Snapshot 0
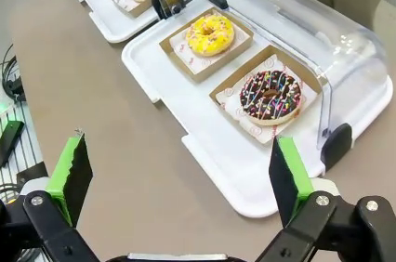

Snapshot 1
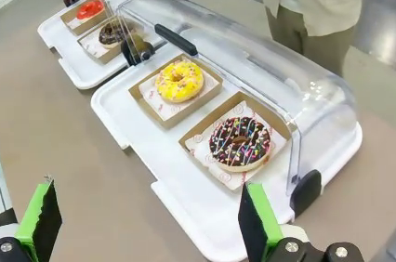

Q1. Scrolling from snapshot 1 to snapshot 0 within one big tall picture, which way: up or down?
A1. down

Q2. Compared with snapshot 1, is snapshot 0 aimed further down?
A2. yes

